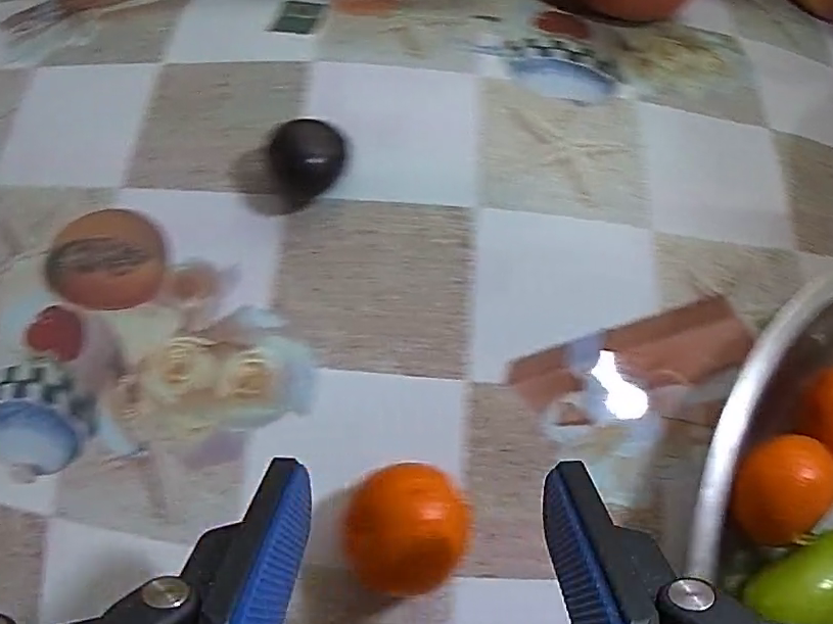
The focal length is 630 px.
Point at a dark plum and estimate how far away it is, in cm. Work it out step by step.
Pixel: (309, 159)
Endpoints: (276, 184), (333, 127)
Apparent size = sqrt((333 - 276)^2 + (184 - 127)^2) = 81 px
Actual size: about 2.7 cm
Distance = focal length * actual size / apparent size = 630 * 2.7 / 81 = 21.0 cm
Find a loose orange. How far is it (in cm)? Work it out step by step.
Pixel: (408, 530)
Endpoints: (340, 530), (473, 530)
Apparent size = 473 - 340 = 133 px
Actual size: about 3.5 cm
Distance = focal length * actual size / apparent size = 630 * 3.5 / 133 = 16.6 cm
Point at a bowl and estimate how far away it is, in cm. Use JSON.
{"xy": [748, 397], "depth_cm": 16.7}
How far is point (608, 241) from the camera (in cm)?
21.9
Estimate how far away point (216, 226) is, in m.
0.215
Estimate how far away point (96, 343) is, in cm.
19.7
